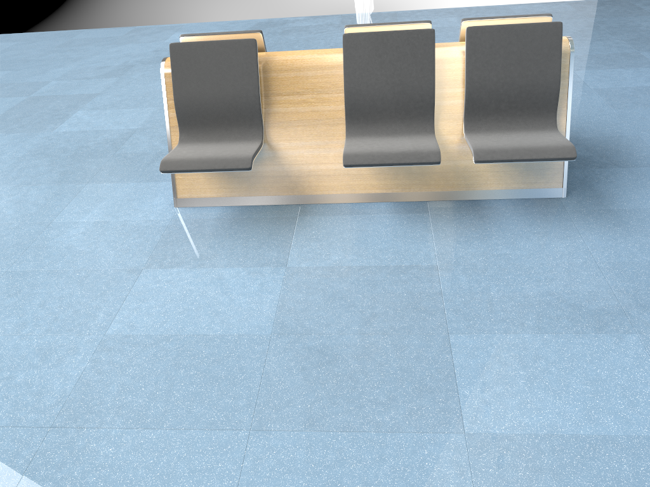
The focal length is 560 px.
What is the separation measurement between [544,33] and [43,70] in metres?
5.59

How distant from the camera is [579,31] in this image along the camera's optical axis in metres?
6.16

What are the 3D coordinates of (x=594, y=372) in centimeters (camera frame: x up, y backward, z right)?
(-48, -209, 100)

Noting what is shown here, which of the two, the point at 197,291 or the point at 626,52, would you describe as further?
the point at 626,52

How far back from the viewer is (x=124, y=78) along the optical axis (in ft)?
19.1

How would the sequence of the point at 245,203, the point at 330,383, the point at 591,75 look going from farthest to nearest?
the point at 591,75 → the point at 245,203 → the point at 330,383

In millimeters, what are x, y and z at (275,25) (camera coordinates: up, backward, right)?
(2894, -7472, -653)

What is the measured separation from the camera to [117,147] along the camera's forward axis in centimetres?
426

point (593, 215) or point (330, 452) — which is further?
point (593, 215)

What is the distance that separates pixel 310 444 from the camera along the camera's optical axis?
6.26 ft

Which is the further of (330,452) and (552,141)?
(552,141)

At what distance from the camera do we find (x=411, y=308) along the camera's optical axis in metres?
2.46

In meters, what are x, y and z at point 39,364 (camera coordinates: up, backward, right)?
(-0.50, -2.33, -1.18)

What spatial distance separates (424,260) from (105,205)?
2016 millimetres

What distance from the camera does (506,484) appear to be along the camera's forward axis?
174 cm

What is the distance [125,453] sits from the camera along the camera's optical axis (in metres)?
1.93

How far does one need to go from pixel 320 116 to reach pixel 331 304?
47.1 inches

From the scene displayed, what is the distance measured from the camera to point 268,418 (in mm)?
2010

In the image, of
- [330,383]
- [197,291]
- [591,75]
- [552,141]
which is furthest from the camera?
[591,75]

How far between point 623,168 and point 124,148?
3439 mm

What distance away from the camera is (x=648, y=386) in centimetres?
201

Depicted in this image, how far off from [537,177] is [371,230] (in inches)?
39.5

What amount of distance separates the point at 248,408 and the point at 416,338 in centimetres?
73
